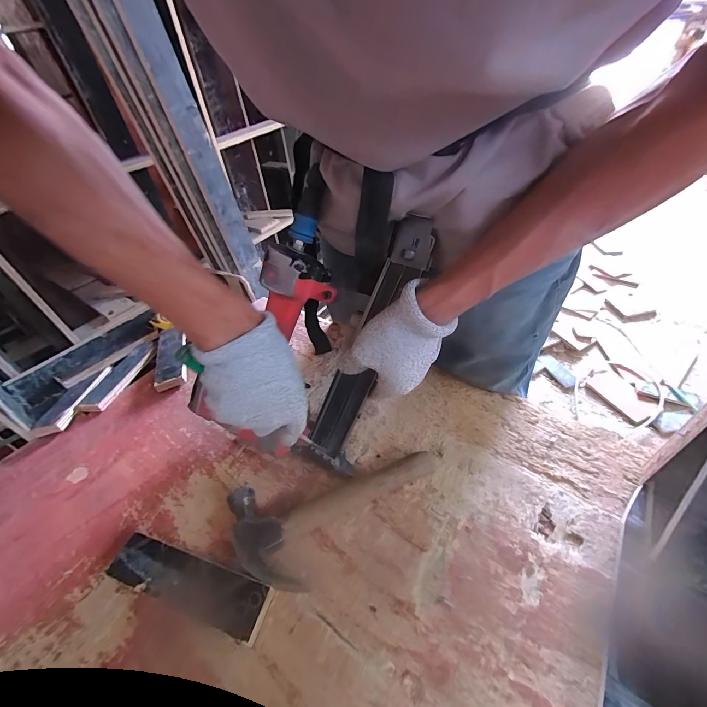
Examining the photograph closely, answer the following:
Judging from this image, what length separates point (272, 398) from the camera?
30.7cm

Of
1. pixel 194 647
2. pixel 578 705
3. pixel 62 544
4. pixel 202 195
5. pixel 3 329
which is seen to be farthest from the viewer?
pixel 3 329

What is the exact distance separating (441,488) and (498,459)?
8.6 cm

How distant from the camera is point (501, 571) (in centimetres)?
34.2

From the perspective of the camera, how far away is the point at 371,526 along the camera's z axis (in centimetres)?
38.3

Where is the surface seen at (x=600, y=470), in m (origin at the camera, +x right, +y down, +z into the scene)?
(0.303, 0.144, 0.411)

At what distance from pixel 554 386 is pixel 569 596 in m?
1.179

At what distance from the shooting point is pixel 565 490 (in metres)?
0.398

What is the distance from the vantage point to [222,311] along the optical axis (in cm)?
28.4

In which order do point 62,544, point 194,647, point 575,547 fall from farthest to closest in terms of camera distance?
point 62,544 → point 575,547 → point 194,647

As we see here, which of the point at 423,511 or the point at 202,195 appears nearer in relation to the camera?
the point at 423,511

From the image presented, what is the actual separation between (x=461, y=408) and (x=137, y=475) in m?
0.469

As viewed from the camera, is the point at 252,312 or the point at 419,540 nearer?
the point at 252,312

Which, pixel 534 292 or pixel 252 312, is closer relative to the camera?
pixel 252 312

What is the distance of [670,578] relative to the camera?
29.5cm

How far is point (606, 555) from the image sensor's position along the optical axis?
343 mm

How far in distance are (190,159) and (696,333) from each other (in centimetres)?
199.6

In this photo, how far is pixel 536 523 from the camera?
0.373m

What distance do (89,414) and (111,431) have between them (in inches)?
2.74

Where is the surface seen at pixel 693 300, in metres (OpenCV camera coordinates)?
(1.629, -0.253, 1.608)

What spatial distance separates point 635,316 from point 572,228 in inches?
69.35

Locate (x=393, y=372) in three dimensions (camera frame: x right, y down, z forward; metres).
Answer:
(0.038, 0.019, 0.322)

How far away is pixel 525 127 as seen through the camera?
26.3cm
